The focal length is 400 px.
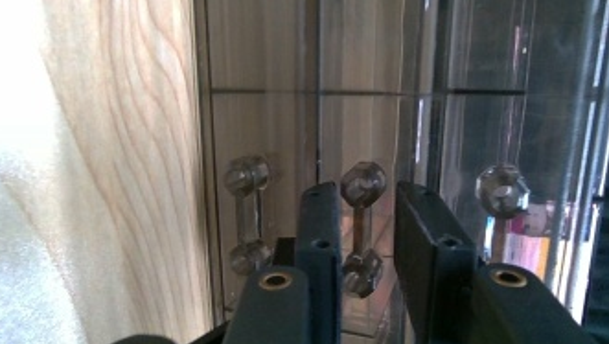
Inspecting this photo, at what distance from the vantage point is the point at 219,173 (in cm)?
12.4

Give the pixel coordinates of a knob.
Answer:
(363, 229)

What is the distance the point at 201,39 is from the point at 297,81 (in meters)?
0.032

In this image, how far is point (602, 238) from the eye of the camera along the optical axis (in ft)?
4.798

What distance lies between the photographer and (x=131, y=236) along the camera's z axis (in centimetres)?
10.3

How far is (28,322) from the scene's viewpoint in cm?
8.0

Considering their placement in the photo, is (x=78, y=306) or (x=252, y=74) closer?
(x=78, y=306)

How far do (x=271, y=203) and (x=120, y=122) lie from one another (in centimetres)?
4.5

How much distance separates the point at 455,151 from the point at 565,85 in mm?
29

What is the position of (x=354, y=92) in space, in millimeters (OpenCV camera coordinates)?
(13, -21, 106)

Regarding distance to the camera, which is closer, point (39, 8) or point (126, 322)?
point (39, 8)

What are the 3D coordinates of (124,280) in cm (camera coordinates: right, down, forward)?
(-4.5, 2.7, 10.2)

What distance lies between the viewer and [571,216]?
0.092 metres

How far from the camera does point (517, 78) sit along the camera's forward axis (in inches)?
3.63

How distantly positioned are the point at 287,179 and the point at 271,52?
0.116ft

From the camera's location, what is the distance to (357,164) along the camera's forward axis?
0.318ft

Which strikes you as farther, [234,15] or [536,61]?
[234,15]

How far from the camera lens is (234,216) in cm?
12.4
